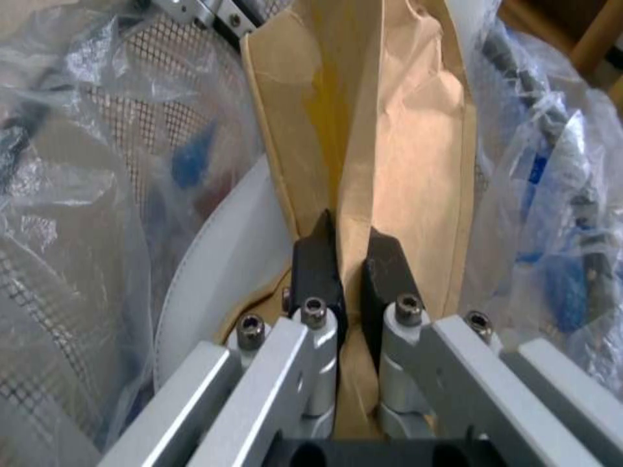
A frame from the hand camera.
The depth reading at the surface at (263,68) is 14.6 centimetres.
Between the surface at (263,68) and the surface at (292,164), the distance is 3.6 centimetres.
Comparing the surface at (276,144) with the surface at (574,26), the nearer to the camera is the surface at (276,144).
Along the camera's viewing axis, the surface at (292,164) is 14.5 centimetres out.
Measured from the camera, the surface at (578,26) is 125.6 centimetres away.
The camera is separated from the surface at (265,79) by 14.6 centimetres.
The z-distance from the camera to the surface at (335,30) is 12.9 centimetres.
